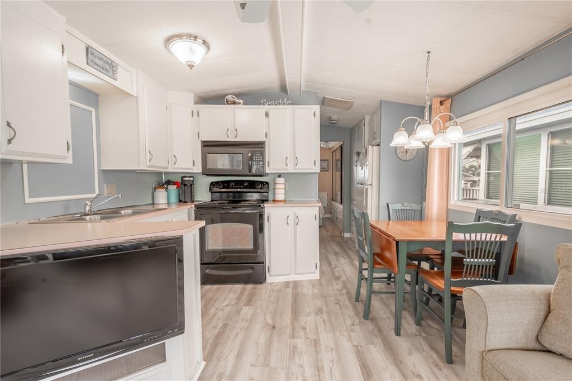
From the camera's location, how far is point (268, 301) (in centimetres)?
261

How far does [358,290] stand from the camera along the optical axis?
252cm

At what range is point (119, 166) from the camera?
99.1 inches

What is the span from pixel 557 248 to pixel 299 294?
215 centimetres

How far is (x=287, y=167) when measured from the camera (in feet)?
11.3

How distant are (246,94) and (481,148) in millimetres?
3270

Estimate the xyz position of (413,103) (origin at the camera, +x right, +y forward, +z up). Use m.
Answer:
(1.94, 3.77, 1.33)

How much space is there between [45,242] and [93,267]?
204 mm

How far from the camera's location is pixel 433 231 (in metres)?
2.19

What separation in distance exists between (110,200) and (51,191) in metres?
0.64

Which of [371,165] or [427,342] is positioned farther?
[371,165]

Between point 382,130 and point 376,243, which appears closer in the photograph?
point 376,243

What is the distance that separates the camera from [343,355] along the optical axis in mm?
1771

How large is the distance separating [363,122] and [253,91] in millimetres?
2262

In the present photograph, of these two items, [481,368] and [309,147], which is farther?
[309,147]

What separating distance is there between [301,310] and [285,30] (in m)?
2.58

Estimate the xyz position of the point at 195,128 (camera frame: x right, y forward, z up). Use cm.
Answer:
(-125, 341, 85)

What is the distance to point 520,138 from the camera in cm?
252

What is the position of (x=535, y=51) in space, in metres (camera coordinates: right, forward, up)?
(2.06, 2.04, 1.15)

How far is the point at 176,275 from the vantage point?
4.02 feet

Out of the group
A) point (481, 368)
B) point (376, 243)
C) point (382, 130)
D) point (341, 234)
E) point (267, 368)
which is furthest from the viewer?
point (341, 234)

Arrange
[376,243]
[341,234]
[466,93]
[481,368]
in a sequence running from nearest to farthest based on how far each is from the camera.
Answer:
[481,368]
[376,243]
[466,93]
[341,234]

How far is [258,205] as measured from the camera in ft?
10.0
